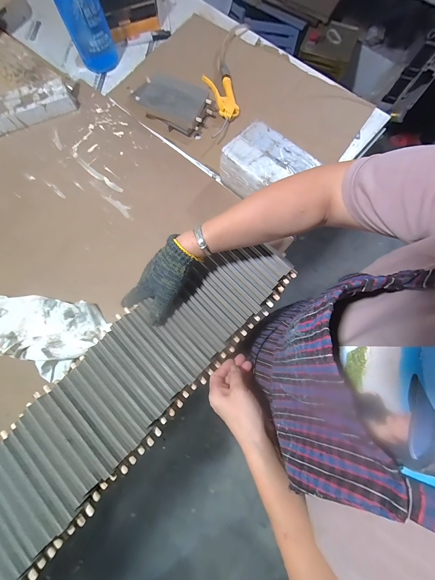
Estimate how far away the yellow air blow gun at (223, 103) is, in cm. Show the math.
Edge pixels: (205, 75), (215, 137)
Physical size ≈ 17.0 cm
Size in pixels = √((215 − 205)² + (137 − 75)²) = 63 px
Focal length ≈ 230 px
Depth = focal length × physical size / size in pixels = 230 × 17.0 / 63 = 62.1 cm
